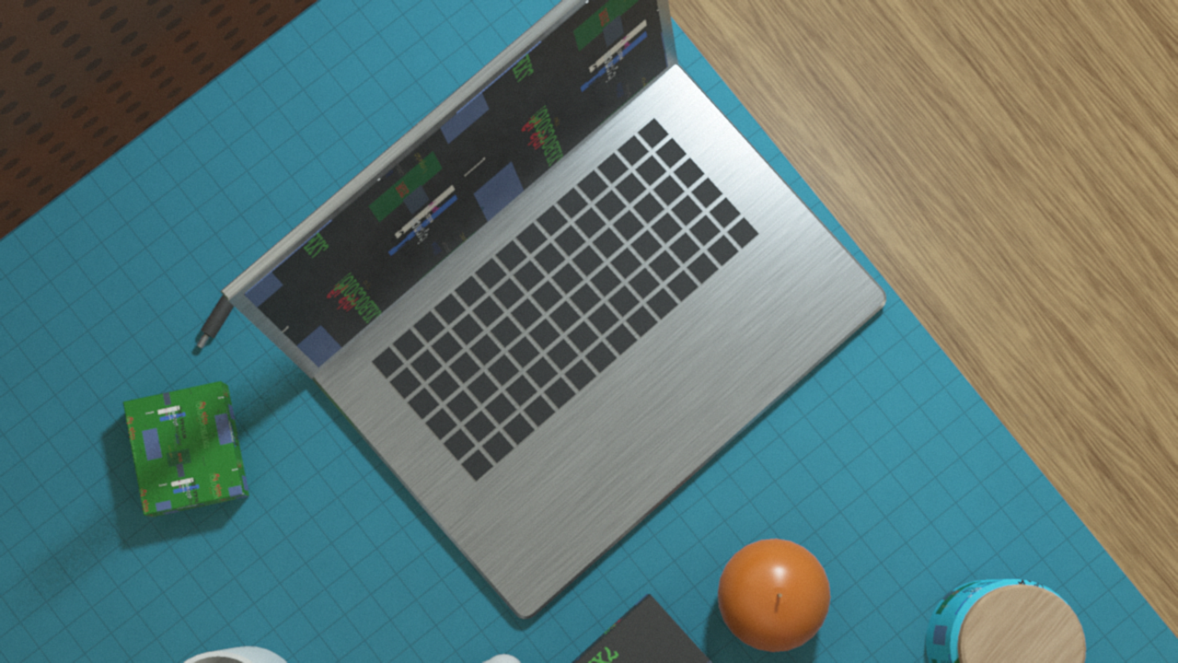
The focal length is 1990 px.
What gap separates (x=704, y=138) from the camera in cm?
140.9

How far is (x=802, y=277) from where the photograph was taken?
1.396m

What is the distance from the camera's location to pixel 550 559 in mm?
1371

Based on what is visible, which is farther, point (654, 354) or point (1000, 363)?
point (1000, 363)

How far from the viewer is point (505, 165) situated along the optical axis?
1.333 meters

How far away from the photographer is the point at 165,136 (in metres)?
1.420

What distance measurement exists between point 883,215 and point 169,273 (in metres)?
1.006

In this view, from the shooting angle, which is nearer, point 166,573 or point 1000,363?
point 166,573

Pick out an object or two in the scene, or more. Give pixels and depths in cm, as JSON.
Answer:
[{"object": "plug", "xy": [215, 320], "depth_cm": 139.2}]

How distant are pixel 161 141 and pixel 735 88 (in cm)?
93.0

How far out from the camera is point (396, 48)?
4.689 ft

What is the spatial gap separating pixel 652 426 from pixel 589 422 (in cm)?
4.4

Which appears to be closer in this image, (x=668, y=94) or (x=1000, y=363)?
(x=668, y=94)

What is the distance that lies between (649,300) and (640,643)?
0.245 m

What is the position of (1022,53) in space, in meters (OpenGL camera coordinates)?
(0.483, 0.309, -2.218)

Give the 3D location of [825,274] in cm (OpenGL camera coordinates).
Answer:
(16.6, 4.0, -139.7)

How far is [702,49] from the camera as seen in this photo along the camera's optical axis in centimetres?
221.8

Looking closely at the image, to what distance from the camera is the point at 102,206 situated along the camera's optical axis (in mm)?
1414
